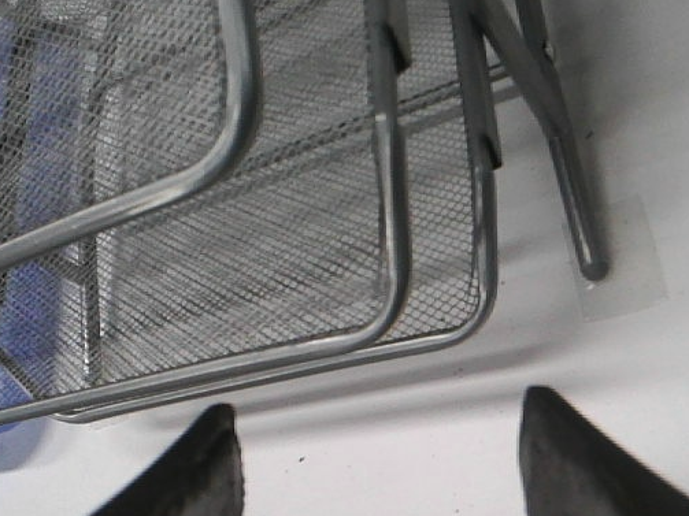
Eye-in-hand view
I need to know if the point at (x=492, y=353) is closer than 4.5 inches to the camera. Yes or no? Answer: no
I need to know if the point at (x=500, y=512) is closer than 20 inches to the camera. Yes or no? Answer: yes
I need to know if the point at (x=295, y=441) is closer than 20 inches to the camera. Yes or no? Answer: yes
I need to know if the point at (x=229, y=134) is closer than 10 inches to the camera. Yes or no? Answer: yes
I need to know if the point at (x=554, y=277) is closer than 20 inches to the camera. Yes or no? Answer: yes
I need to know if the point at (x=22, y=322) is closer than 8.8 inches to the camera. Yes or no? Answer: no
